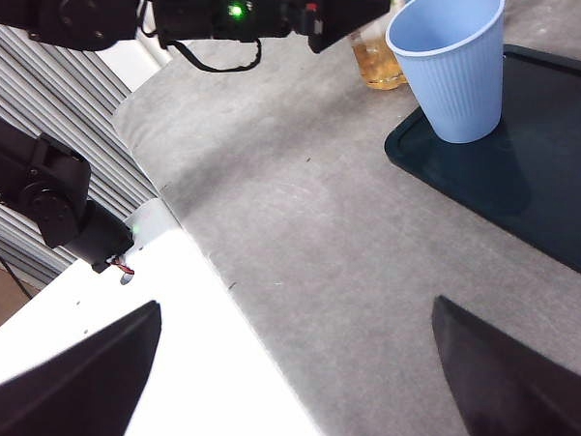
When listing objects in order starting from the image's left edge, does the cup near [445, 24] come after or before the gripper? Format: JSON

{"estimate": "after"}

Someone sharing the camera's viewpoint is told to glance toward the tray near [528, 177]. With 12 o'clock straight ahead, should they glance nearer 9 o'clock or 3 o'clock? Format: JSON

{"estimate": "3 o'clock"}

